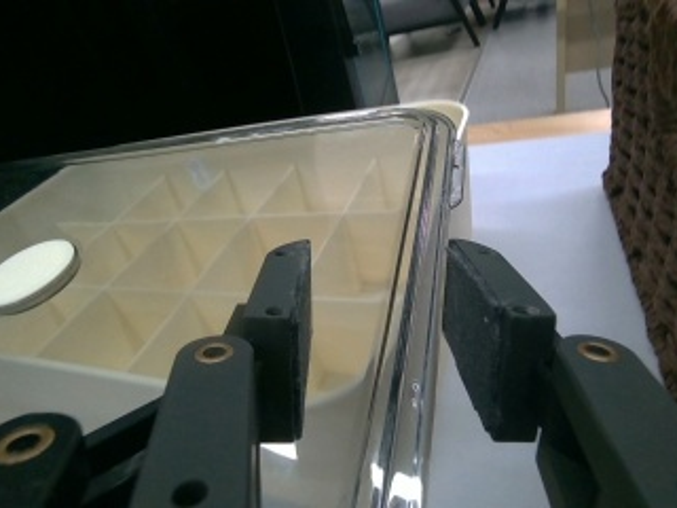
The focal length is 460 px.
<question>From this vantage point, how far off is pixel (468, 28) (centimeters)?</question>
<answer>292.4 cm</answer>
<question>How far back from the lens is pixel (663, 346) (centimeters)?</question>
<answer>17.3 cm</answer>
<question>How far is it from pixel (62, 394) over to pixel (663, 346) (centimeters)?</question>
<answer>22.1 cm</answer>
